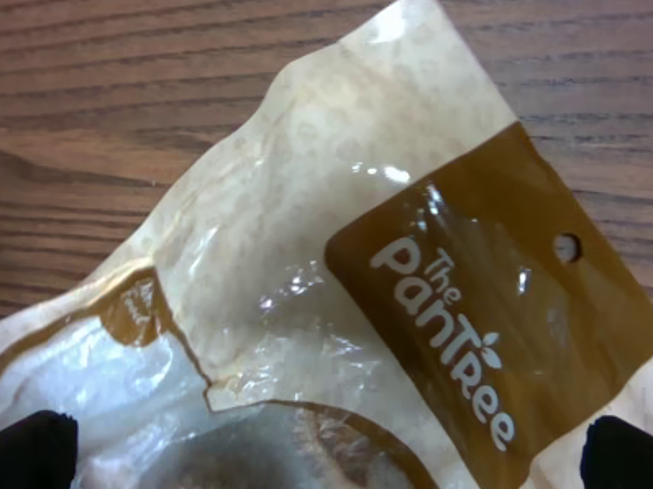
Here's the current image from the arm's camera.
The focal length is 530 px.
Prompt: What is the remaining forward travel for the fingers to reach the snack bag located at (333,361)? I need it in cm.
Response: 4.8 centimeters from the fingertips.

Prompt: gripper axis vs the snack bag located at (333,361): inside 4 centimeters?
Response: Yes

